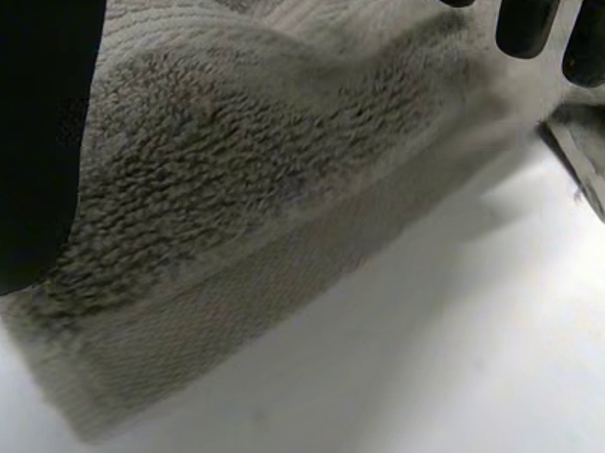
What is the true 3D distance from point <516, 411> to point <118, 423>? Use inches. ~3.6 in
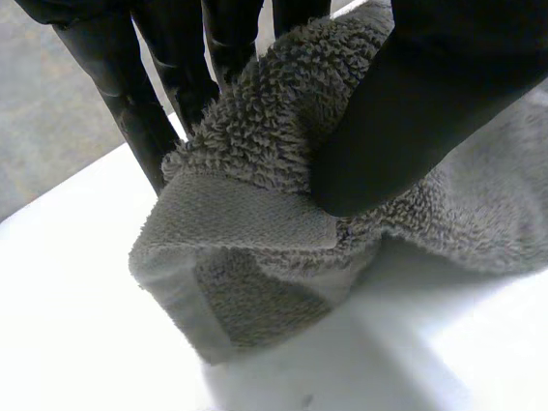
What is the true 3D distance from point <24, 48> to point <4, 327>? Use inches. ~16.1 in
